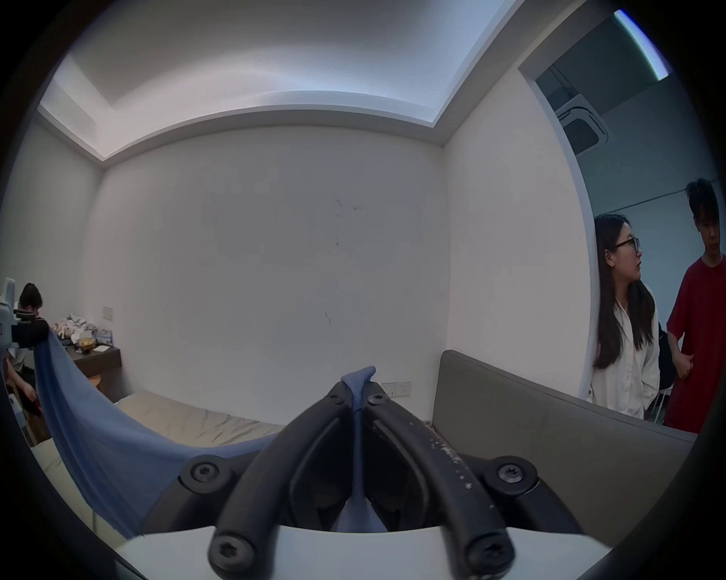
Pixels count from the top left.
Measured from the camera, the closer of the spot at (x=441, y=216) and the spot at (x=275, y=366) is the spot at (x=275, y=366).
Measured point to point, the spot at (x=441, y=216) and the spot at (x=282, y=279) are 1000 millimetres apart.
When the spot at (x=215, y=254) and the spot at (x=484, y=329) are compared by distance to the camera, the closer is the spot at (x=484, y=329).
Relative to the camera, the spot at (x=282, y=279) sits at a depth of 1070 millimetres.
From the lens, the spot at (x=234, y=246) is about 1037 millimetres away.
